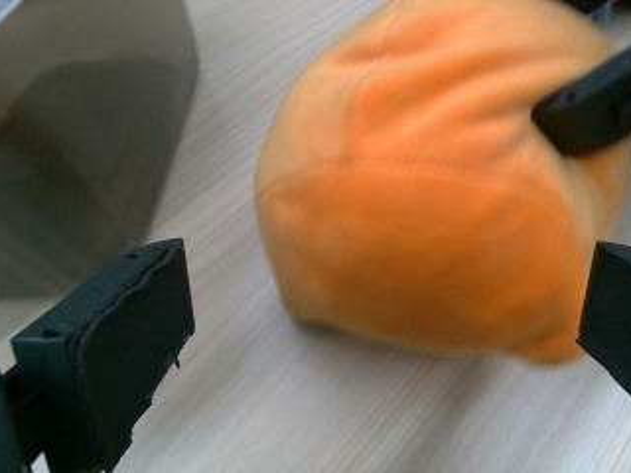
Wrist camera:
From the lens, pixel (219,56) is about 12.4 inches away.
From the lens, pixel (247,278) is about 8.1 inches away.
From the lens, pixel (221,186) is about 9.5 inches away.
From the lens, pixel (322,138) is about 4.6 inches away.
